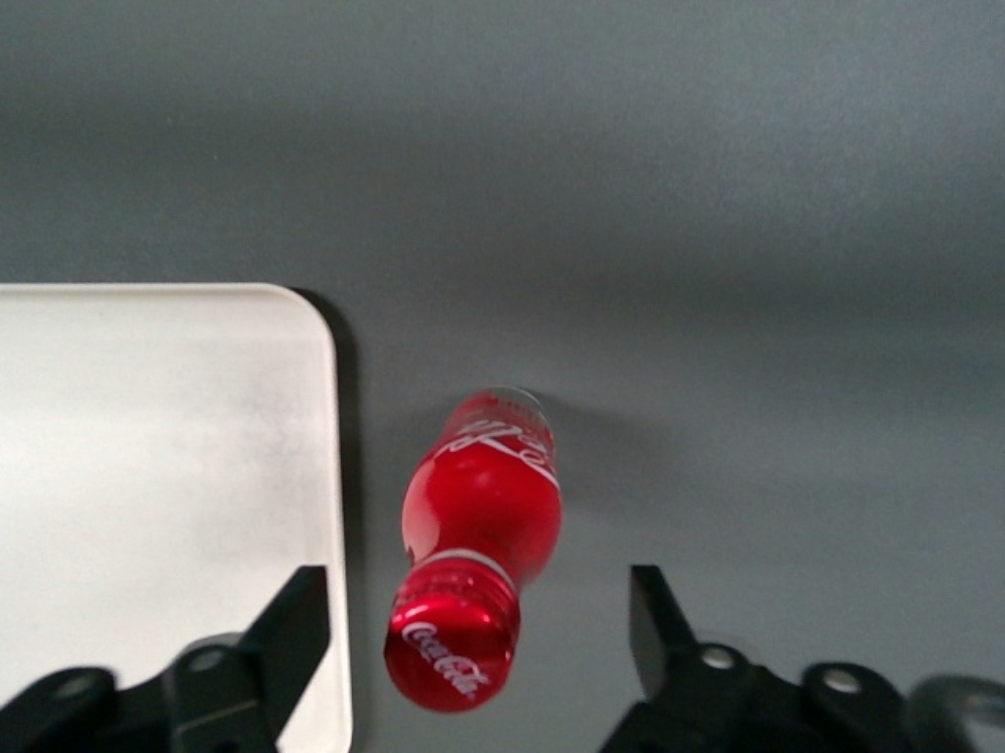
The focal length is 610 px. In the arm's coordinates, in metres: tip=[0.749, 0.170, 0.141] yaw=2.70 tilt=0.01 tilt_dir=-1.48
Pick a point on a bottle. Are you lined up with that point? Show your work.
Bottle: at (479, 542)
Going straight down, the gripper lands at: (471, 585)
Gap right in the picture: about 0.003 m
Gap up in the picture: about 0.018 m
Picture right, in the arm's axes = (cos(yaw), sin(yaw)) = (cos(2.70), sin(2.70)) = (-0.904, 0.427)
Picture up, in the arm's axes = (-sin(yaw), cos(yaw)) = (-0.427, -0.904)
Move = gap right * picture right + gap up * picture up = 0.003 * (-0.904, 0.427) + 0.018 * (-0.427, -0.904) = (-0.010, -0.015) m
New position = tip + move = (0.749, 0.170) + (-0.010, -0.015) = (0.739, 0.155) m
Distance to move = sqrt((-0.010)^2 + (-0.015)^2) = 0.018 m
Lined up (within 0.02 m)? 0.018 < 0.02, so yes
